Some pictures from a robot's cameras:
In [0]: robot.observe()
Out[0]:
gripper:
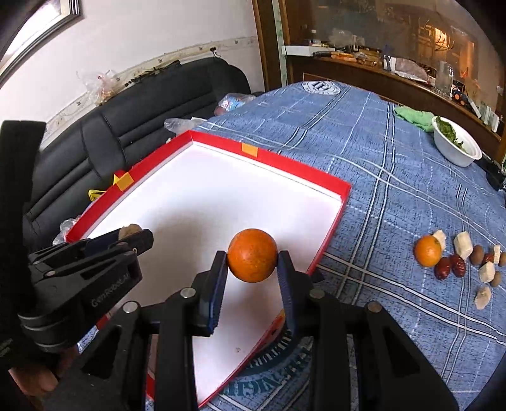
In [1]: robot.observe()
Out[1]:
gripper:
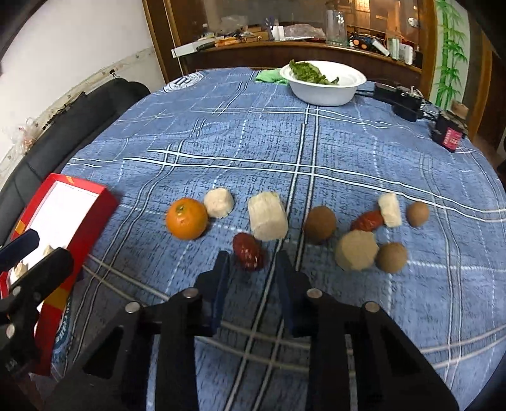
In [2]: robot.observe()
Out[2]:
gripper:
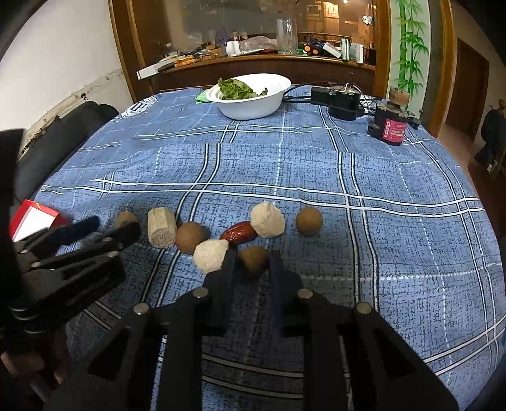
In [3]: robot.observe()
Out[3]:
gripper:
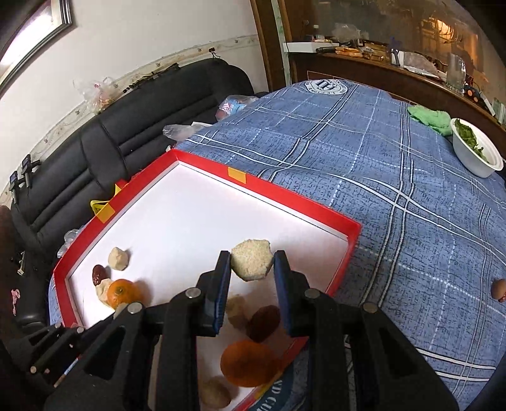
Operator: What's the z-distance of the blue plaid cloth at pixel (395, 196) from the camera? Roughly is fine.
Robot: roughly 17 centimeters
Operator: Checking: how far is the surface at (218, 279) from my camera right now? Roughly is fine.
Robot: roughly 9 centimeters
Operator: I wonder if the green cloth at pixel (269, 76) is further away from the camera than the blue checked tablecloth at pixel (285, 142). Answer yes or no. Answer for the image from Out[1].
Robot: yes
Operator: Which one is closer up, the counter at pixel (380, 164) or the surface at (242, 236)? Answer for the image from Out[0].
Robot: the surface at (242, 236)
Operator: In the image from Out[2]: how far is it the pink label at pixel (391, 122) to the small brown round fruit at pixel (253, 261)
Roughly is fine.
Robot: roughly 27 centimeters
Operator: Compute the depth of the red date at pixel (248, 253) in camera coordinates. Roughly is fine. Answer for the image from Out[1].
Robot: roughly 12 centimeters
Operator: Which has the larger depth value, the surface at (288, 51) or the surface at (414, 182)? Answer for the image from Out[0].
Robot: the surface at (288, 51)
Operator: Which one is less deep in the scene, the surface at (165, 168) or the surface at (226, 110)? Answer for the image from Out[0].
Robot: the surface at (165, 168)
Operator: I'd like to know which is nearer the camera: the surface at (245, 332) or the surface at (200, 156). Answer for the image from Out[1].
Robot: the surface at (245, 332)
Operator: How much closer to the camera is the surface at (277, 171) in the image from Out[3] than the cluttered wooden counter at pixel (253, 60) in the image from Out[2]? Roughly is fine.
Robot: 31 centimeters
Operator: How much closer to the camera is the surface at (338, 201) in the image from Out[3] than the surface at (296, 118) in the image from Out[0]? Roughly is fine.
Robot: 17 centimeters
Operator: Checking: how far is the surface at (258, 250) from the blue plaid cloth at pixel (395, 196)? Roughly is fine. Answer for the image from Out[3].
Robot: roughly 17 centimeters
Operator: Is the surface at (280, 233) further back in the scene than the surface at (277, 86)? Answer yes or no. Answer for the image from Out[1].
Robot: no
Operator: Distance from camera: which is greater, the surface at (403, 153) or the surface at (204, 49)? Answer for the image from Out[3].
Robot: the surface at (204, 49)
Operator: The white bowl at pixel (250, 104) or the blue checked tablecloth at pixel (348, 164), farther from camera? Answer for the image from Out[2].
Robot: the white bowl
